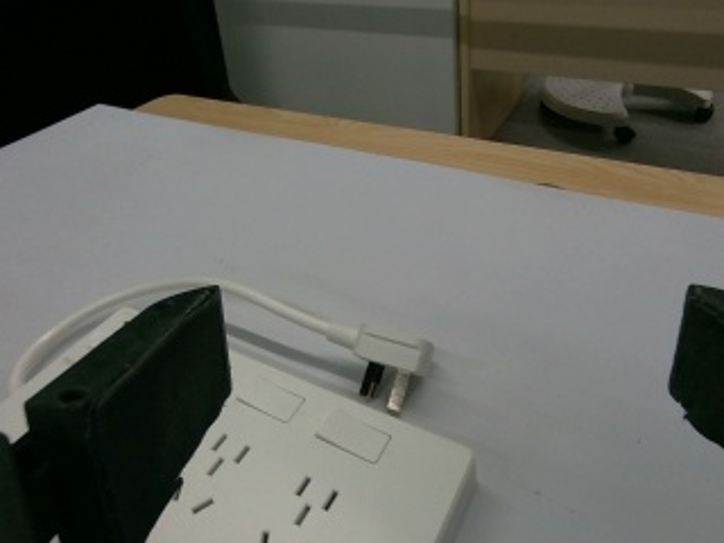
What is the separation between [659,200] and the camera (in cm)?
36.5

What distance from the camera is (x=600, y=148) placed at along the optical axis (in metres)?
1.579

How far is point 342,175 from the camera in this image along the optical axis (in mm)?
424

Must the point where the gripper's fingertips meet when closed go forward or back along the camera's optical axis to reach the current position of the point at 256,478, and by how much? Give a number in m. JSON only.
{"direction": "forward", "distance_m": 0.086}

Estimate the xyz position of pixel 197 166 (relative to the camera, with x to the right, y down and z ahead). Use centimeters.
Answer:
(-15.2, -9.8, 47.5)

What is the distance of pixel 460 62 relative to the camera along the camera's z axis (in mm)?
1401

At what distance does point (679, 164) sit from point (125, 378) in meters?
1.754

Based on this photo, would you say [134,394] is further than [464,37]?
No

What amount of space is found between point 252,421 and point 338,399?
0.038 metres

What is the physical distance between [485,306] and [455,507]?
129 mm

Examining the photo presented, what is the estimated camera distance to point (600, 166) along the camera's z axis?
0.418 metres

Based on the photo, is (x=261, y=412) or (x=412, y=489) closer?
(x=412, y=489)

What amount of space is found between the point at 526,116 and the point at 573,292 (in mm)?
1732

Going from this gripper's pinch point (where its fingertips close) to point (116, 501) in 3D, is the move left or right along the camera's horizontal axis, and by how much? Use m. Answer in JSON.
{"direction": "left", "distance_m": 0.049}

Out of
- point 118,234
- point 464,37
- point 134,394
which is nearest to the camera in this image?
point 134,394

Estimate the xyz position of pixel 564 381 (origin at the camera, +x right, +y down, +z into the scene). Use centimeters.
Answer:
(10.1, 5.5, 23.6)

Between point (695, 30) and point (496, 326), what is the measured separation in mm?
1244

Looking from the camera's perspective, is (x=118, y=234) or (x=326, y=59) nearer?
(x=118, y=234)

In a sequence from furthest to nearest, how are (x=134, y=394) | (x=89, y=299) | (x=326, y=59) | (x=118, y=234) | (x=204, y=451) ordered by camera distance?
1. (x=326, y=59)
2. (x=118, y=234)
3. (x=89, y=299)
4. (x=204, y=451)
5. (x=134, y=394)

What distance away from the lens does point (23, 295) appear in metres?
0.353

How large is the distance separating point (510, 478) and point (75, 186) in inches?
17.81

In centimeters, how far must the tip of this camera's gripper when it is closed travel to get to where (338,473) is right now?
11.3

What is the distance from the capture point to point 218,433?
21.6cm

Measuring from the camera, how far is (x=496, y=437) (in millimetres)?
220

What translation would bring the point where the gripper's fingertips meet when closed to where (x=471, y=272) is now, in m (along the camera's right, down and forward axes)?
(0.051, -0.006, 0.197)

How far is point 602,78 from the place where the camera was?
1.248 metres

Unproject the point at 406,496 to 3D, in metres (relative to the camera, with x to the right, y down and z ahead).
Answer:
(0.017, 0.084, 0.182)
